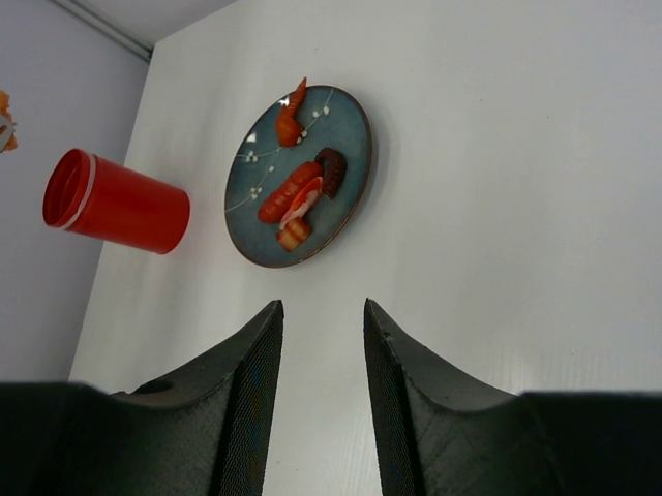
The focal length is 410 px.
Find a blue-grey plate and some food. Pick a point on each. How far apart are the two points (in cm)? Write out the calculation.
Blue-grey plate: pixel (334, 119), depth ≈ 43.8 cm
Food: pixel (274, 207), depth ≈ 43.6 cm
Offset across the image ≈ 11.5 cm
Depth offset = 43.8 − 43.6 = 0.2 cm
Distance = √(offset across the image² + depth offset²) = √(11.5² + 0.2²) = 11.5 cm
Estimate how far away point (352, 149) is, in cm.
41.5
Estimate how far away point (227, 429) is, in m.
0.065
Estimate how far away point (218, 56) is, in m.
0.649
